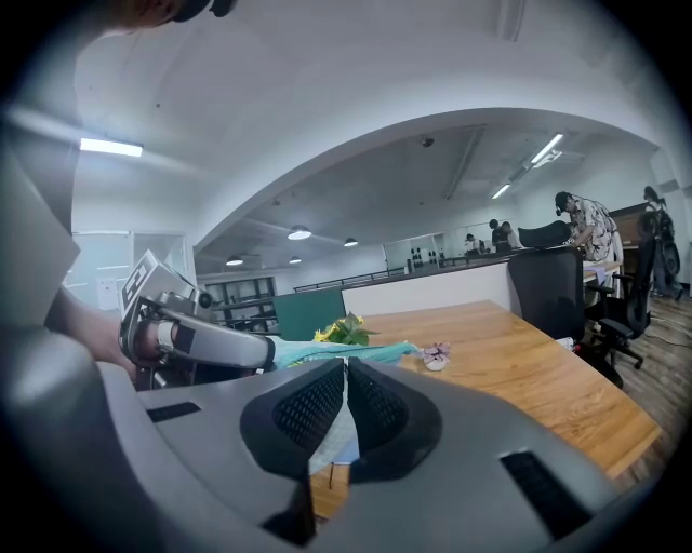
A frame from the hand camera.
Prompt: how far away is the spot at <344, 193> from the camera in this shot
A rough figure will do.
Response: 3.53 m

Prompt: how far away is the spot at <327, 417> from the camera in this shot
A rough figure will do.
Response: 0.08 m

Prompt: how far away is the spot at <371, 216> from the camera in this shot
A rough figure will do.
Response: 4.63 m

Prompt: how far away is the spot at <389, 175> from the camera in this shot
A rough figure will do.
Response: 3.17 m

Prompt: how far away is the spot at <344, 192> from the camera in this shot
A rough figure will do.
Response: 3.49 m

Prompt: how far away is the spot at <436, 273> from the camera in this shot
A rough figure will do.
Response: 0.92 m

